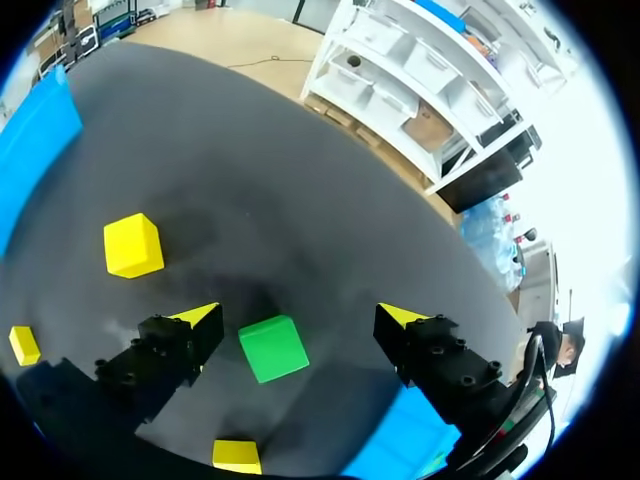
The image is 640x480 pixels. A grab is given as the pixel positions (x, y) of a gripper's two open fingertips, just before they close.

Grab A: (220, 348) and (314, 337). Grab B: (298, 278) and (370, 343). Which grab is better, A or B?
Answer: A

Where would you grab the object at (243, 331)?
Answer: [[229, 355], [307, 328]]

